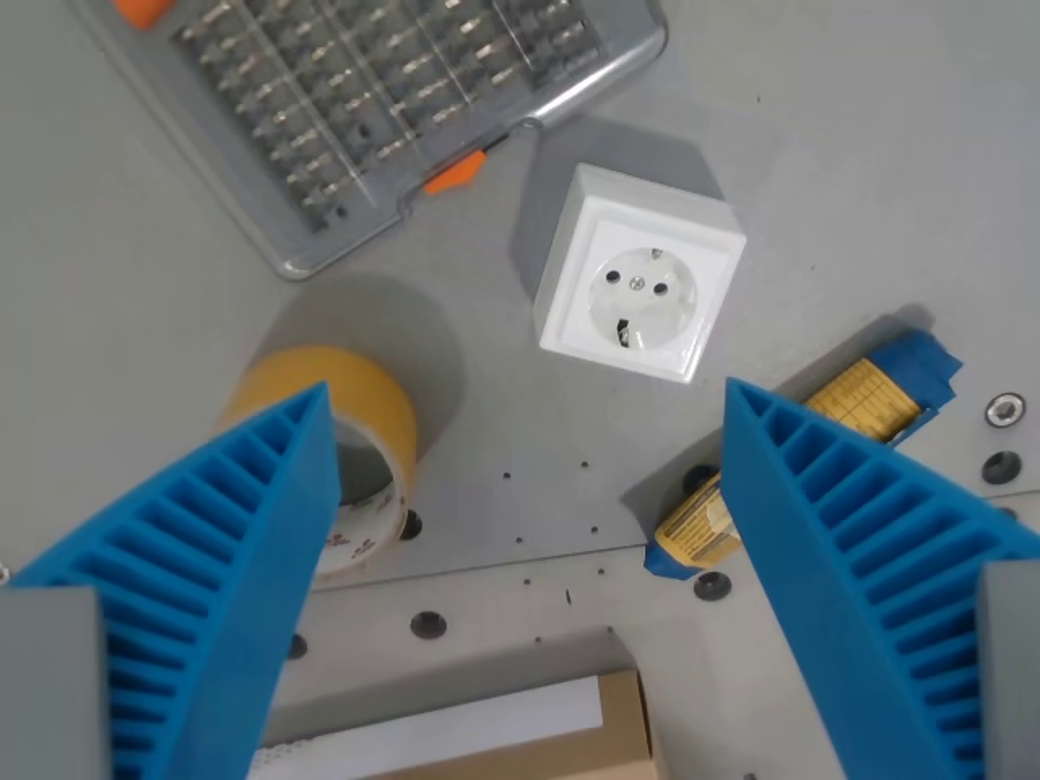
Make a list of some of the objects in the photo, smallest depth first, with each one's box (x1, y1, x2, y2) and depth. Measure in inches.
- screwdriver bit case: [75, 0, 666, 280]; 14.2 in
- white power socket: [535, 164, 746, 384]; 14.6 in
- yellow tape roll: [218, 346, 418, 587]; 15.5 in

